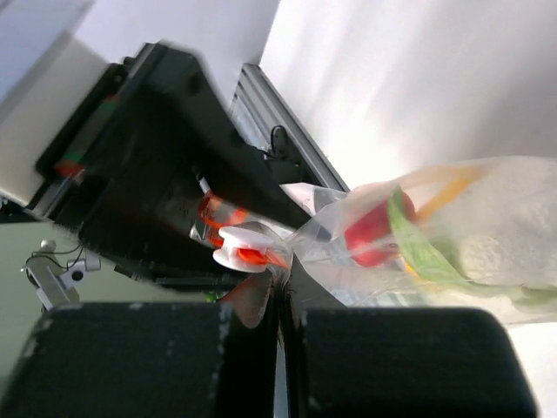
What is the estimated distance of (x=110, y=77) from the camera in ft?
0.429

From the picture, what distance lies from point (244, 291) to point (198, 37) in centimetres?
59.4

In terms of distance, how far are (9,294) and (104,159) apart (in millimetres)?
1399

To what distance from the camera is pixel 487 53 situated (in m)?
0.295

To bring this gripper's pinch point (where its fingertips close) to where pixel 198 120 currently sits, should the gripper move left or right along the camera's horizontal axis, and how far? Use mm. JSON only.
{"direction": "left", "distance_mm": 35}

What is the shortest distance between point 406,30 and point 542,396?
36.8 centimetres

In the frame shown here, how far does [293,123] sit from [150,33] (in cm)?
28.3

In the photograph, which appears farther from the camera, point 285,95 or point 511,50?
point 285,95

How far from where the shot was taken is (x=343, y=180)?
467 millimetres

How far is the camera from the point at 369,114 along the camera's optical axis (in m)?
0.421

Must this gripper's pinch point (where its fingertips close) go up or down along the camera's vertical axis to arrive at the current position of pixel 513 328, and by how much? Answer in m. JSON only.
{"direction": "down", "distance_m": 0.083}

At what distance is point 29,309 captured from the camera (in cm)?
124.5

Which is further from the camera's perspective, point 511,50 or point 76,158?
point 511,50

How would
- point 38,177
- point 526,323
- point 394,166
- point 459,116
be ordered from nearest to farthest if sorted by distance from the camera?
point 38,177, point 526,323, point 459,116, point 394,166

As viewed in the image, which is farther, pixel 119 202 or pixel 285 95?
pixel 285 95

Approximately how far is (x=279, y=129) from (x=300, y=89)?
81 mm

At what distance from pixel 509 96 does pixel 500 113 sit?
15 millimetres

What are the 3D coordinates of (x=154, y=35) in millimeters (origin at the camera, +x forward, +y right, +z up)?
(559, -212, 291)

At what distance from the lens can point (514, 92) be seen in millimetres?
280

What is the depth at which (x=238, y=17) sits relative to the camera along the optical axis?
0.569 metres

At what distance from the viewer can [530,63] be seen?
268 mm

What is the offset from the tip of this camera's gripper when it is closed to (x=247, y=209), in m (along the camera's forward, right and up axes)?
(0.036, -0.018, 0.018)

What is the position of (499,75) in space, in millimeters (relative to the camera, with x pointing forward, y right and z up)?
(288, 186, 116)

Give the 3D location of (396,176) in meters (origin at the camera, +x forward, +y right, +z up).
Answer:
(0.394, 0.132, 0.040)

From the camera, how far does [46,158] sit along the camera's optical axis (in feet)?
0.382

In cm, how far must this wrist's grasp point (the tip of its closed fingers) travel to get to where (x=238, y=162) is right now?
4.7

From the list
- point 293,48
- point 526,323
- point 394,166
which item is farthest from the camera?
point 293,48
